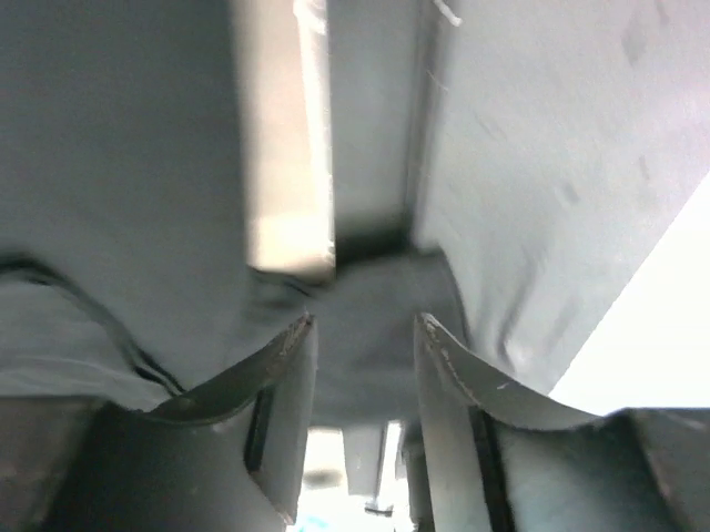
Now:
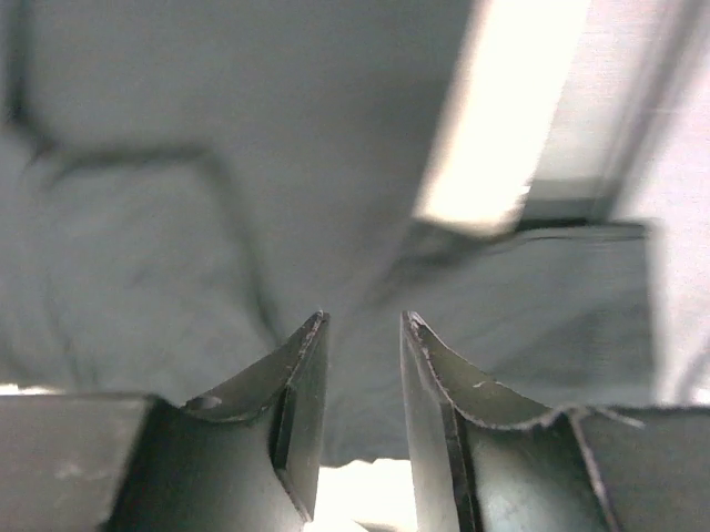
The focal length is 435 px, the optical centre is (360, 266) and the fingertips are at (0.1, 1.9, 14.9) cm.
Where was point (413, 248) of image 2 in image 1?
[258, 294]
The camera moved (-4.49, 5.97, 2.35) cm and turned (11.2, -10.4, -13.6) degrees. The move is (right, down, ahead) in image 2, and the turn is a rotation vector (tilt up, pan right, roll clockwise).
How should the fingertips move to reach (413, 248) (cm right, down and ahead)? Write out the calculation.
Match in image 1: (258, 294)
Lens distortion: small
Corrected for the turn = (258, 294) rotated by (-11.2, 10.4, 13.6) degrees = (323, 363)
Parallax in y = 363 - 248 = 115 px
Pixels from centre = 363 - 266 = 97 px
Depth = (focal length * move down - pixels from centre * move ahead) / parallax = (435 * 5.97 - 97 * 2.35) / 115 = (2596.95 - 227.95) / 115 = 2369 / 115 = 20.6 cm
Right of the camera = (x - centre x) * depth / focal length = (413 - 360) * 20.6 / 435 = 2.5 cm
Down from the camera = (y - centre y) * depth / focal length = (248 - 266) * 20.6 / 435 = -0.9 cm
Offset = (right, down, depth) - fingertips = (2.5, -0.9, 20.6) - (0.1, 1.9, 14.9) = (2.4, -2.8, 5.7) cm
Is that point where the fingertips would close? no
